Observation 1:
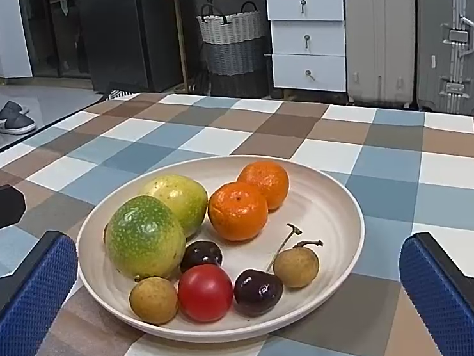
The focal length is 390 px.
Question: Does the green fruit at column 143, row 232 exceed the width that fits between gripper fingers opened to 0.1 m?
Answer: Nope

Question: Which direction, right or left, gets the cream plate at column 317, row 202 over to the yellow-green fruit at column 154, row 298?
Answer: Left

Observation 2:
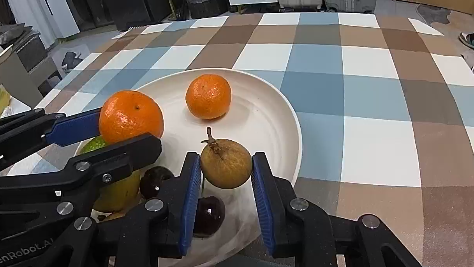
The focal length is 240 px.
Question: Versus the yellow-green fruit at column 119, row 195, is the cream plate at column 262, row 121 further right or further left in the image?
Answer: Right

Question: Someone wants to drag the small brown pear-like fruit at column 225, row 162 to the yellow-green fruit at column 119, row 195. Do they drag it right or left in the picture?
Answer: Left

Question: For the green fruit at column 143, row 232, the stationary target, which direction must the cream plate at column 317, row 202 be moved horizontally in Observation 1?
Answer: Left

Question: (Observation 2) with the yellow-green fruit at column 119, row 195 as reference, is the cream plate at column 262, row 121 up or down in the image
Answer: Up

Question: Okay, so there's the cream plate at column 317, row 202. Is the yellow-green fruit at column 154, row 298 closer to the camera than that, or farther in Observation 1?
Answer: Closer

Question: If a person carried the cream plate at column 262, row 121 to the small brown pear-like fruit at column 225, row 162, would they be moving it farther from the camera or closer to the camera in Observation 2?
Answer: Closer

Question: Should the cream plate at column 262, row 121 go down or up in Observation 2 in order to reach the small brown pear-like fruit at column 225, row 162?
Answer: Down

